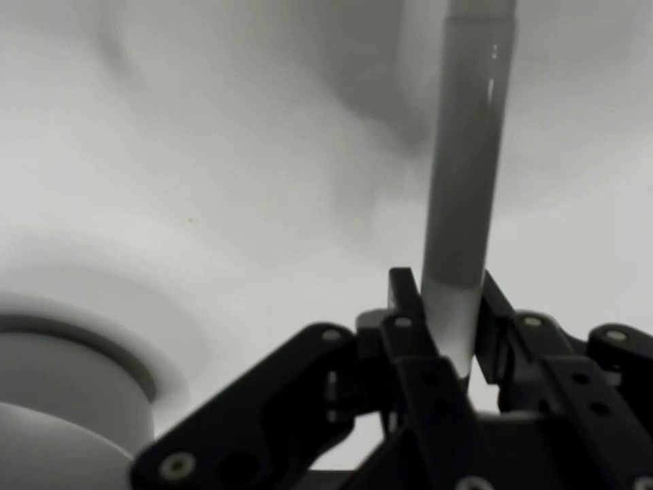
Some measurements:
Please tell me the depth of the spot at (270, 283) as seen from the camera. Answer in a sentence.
It's roughly 11.6 in from the lens.

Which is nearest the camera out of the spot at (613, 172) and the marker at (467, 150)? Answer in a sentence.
The marker at (467, 150) is closer.

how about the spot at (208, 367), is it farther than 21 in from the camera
No

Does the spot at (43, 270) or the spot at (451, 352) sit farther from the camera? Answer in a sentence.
I think the spot at (43, 270).

